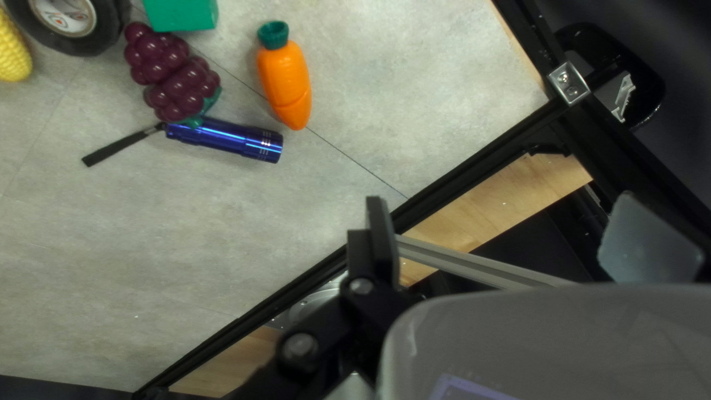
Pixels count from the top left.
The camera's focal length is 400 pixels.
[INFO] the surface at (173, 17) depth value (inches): 9
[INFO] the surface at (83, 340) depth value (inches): 21
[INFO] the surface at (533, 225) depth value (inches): 24
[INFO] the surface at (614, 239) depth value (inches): 6
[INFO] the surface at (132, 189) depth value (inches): 14
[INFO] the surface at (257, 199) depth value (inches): 15
